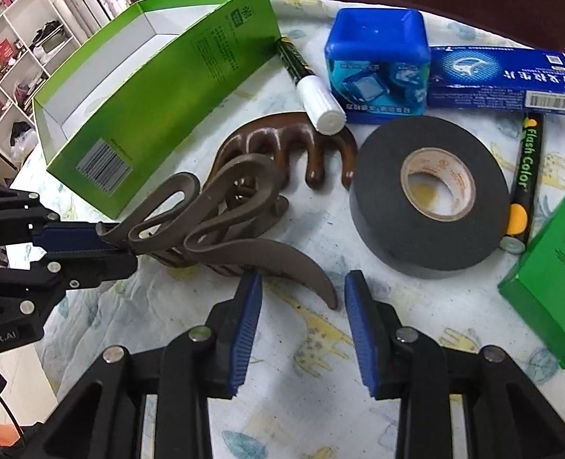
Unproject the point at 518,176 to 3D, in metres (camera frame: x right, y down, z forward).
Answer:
(0.117, -0.024, 0.111)

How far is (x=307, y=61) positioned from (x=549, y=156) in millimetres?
190

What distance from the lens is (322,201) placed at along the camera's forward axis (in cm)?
15.0

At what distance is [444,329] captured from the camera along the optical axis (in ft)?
0.355

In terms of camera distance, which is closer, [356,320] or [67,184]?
[356,320]

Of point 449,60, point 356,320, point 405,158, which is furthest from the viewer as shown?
point 449,60

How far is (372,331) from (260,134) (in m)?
0.125

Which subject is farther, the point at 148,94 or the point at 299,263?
the point at 148,94

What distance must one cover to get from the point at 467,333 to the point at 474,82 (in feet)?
0.436

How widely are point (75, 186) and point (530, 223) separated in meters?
0.255

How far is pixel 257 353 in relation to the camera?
0.127 metres

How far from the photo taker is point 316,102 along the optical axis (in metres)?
0.138

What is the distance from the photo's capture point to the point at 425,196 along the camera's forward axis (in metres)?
0.135

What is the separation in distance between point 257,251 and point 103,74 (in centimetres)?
40.1

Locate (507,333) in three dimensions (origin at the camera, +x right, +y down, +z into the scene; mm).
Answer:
(97, 49, 97)

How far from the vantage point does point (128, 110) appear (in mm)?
158

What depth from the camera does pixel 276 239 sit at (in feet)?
0.488

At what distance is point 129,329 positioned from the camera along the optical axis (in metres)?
0.149

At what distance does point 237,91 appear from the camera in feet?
0.697

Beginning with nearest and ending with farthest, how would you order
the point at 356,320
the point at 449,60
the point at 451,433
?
the point at 451,433
the point at 356,320
the point at 449,60

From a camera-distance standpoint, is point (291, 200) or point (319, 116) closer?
point (319, 116)

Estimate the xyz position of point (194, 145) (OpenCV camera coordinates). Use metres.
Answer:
(-0.064, -0.058, 0.198)

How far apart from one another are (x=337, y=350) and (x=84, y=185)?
176 mm
